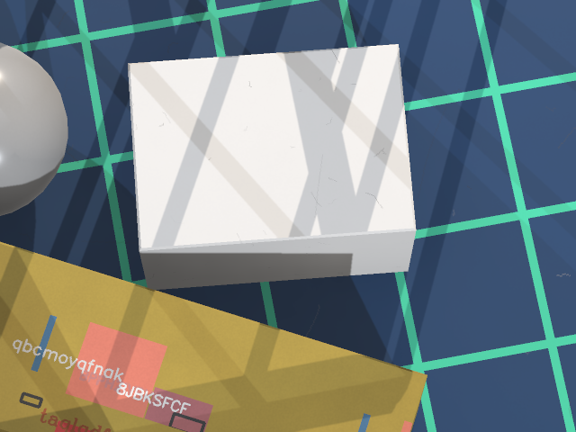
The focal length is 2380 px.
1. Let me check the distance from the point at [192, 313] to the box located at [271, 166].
That's roughly 63 mm.
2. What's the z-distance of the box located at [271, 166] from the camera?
Roughly 859 mm from the viewpoint.
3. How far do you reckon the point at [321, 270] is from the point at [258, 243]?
Approximately 51 mm.
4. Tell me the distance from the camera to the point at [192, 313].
About 836 mm from the camera.
